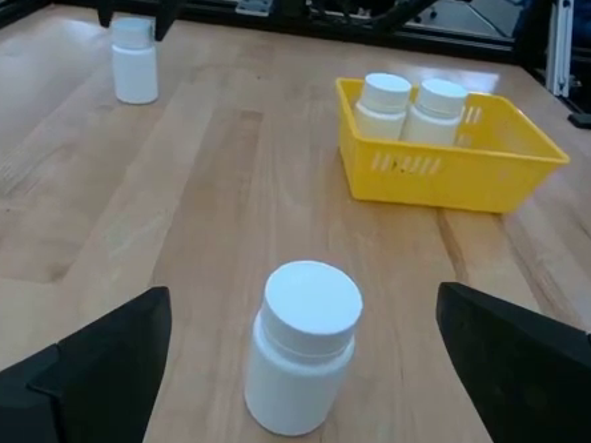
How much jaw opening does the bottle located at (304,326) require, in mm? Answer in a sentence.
The bottle located at (304,326) is approximately 37 millimeters in width.
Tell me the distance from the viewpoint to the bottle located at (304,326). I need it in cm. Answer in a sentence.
From where the picture was taken, the bottle located at (304,326) is about 14.5 centimeters away.
